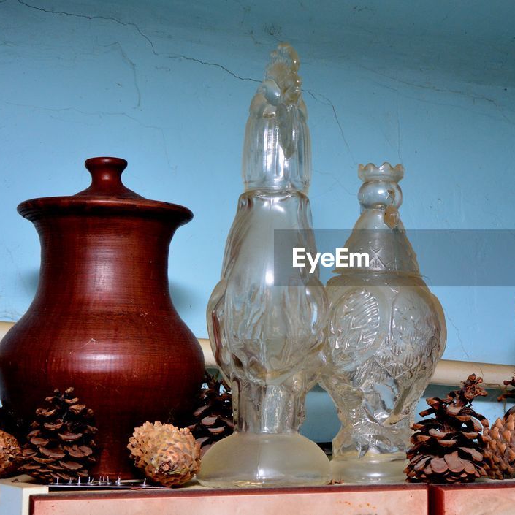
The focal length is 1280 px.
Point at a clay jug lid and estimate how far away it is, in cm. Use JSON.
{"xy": [104, 198], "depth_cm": 94.5}
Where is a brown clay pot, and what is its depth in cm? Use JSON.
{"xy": [102, 314], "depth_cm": 93.5}
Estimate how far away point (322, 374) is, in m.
0.977
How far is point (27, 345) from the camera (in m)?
0.922
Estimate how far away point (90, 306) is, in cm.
93.8
